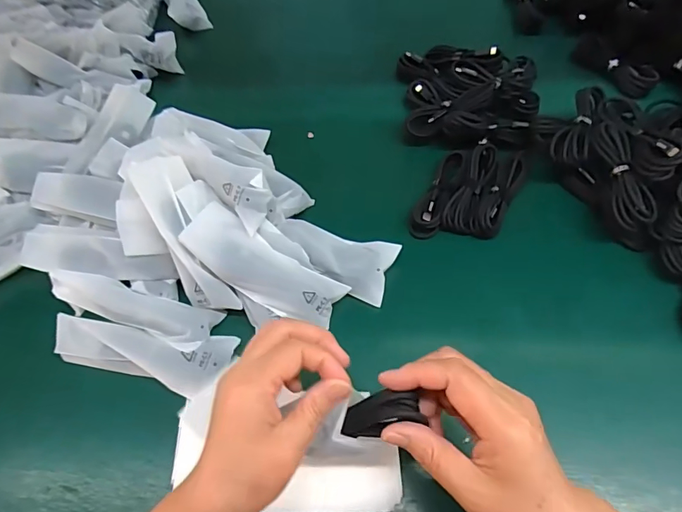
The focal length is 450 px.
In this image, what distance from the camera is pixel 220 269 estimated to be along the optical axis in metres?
0.404

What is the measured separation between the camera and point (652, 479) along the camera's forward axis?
1.121ft

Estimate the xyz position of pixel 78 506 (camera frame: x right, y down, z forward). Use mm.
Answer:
(-212, 203, 362)

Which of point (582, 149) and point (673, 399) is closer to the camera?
point (673, 399)

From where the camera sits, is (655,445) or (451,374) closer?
(451,374)

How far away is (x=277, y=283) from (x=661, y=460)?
1.113 ft

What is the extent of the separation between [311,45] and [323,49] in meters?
0.020

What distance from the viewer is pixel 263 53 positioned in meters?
0.676

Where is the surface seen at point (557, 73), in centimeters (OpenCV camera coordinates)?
(28.7, -24.1, 59.2)

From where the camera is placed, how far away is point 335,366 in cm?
28.2

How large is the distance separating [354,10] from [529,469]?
2.277 feet

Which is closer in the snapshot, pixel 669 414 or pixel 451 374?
pixel 451 374

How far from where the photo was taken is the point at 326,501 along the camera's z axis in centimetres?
33.6

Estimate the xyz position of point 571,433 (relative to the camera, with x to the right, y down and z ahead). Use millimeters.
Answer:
(190, 147, 370)

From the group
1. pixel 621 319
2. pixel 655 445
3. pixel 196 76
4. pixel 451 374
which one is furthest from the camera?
pixel 196 76

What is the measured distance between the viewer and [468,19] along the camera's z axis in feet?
2.150

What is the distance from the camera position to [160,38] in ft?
1.998

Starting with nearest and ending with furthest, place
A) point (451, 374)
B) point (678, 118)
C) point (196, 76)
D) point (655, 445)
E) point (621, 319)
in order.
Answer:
point (451, 374), point (655, 445), point (621, 319), point (678, 118), point (196, 76)

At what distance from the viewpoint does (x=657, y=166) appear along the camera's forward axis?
1.338 ft

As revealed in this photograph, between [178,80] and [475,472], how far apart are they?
2.079 feet

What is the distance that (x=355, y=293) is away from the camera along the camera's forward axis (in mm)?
430

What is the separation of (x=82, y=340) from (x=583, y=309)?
1.530 ft

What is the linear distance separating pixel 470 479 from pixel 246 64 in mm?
624
